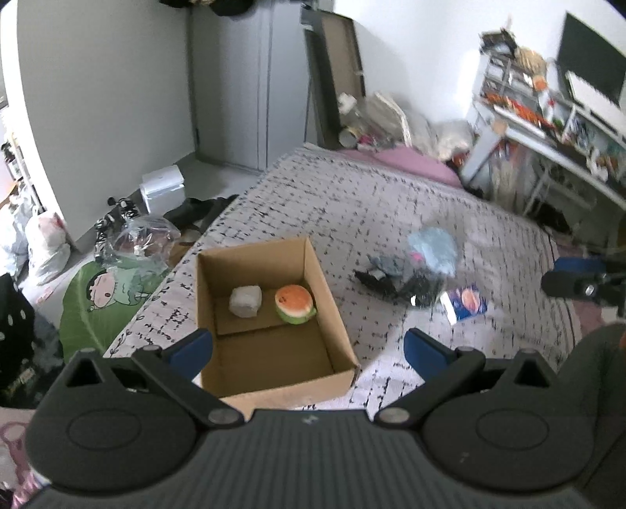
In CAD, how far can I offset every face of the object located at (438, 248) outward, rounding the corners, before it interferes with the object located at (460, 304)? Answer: 3 centimetres
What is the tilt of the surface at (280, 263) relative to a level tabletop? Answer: 84 degrees
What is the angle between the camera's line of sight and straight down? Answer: 45 degrees
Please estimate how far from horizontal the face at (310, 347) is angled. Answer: 2 degrees
